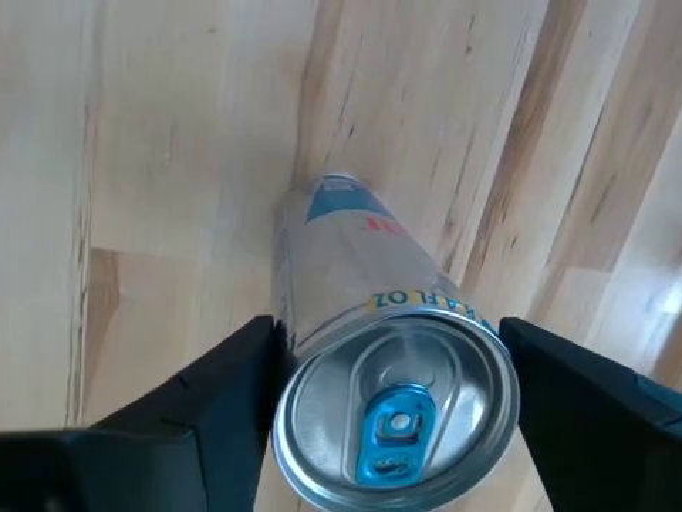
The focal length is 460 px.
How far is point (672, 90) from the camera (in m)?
0.226
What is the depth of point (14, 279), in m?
0.200
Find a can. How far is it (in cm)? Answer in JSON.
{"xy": [397, 411], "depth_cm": 9.0}
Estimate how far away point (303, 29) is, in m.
0.187
